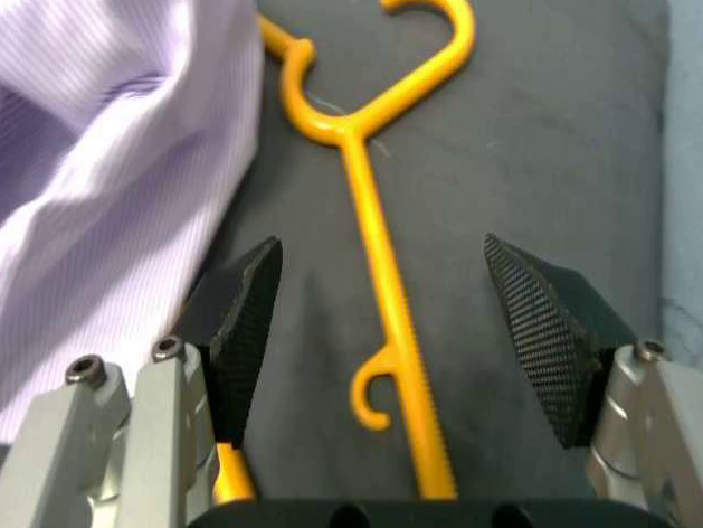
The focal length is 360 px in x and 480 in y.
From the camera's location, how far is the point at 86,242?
15.0 cm

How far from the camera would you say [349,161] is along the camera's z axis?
0.581 ft

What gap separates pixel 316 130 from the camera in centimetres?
18.4

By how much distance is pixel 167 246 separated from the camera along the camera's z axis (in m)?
0.16

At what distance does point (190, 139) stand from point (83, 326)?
74 mm

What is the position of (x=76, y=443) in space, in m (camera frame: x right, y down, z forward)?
(-0.055, 0.027, 0.072)

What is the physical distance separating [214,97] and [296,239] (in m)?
0.06

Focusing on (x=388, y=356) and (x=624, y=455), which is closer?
(x=624, y=455)

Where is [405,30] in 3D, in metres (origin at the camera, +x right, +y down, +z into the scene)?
(0.031, -0.101, 0.209)

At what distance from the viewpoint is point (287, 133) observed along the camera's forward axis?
0.631ft

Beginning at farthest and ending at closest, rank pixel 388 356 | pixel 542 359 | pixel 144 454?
1. pixel 388 356
2. pixel 542 359
3. pixel 144 454

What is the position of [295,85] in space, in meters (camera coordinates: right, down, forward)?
(-0.029, -0.071, 0.192)

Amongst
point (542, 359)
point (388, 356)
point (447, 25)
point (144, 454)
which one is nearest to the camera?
point (144, 454)

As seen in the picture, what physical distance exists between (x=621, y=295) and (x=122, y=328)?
21.1 cm

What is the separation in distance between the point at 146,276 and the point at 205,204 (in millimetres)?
34

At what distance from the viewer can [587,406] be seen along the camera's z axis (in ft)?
0.29

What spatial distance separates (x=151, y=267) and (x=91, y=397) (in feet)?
0.28

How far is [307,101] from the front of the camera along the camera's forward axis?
19.7 cm

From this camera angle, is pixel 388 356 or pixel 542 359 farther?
pixel 388 356

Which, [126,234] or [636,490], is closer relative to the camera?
[636,490]

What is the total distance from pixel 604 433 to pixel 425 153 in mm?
122

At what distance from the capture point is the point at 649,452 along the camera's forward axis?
75mm

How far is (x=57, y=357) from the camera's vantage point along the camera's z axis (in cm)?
14.7
